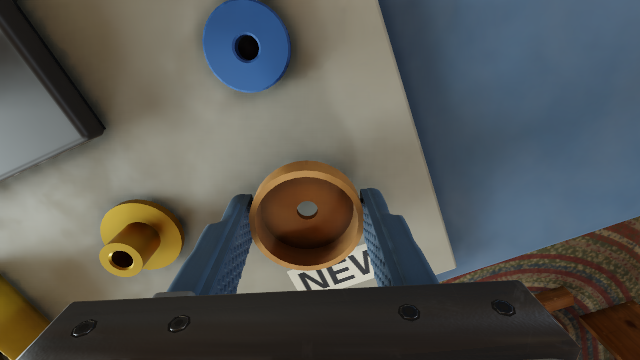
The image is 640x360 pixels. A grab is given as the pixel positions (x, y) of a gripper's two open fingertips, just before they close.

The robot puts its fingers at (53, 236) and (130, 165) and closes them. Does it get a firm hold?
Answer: No

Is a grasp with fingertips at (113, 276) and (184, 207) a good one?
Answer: Yes

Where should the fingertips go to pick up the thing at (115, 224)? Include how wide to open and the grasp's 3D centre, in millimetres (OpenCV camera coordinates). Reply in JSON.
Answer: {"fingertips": [[91, 207], [188, 263]], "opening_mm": 62, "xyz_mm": [-104, 33, 180]}

